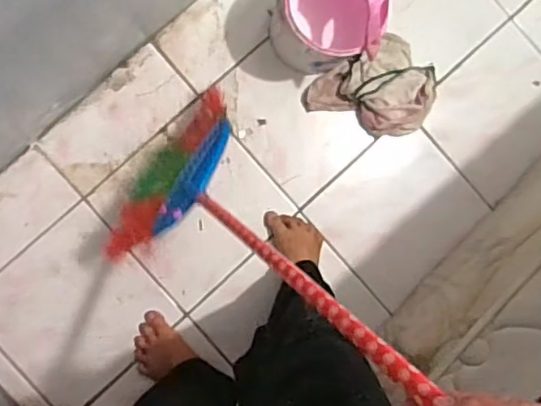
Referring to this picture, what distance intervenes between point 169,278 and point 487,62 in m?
0.73

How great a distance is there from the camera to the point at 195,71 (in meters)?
1.05

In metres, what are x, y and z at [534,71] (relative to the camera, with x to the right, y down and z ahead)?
(0.498, -0.252, 1.137)

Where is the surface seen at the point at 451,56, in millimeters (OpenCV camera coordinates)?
(349, -286, 1147)

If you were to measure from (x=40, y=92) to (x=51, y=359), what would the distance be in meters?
0.48

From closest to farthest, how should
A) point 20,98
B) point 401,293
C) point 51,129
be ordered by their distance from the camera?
point 20,98
point 51,129
point 401,293

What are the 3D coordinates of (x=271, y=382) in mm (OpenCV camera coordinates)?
(-1, 299, 997)

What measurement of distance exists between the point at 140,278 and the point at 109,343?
125mm

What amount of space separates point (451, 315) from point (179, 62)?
24.83 inches

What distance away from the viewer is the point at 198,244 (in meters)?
1.05

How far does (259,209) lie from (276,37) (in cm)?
32.0

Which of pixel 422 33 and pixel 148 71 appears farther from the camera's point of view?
pixel 422 33

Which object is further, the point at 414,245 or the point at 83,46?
the point at 414,245

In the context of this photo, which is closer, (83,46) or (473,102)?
(83,46)

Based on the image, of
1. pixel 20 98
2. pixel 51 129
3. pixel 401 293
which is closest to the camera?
pixel 20 98

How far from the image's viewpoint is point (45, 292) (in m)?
1.01

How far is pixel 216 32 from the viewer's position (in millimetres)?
1058

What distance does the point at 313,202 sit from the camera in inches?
44.48

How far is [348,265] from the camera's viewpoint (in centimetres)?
109.6

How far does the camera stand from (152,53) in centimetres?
103.3

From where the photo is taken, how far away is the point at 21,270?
3.297ft

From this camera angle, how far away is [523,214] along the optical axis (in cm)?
103.3

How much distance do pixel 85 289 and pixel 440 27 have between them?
83.4cm
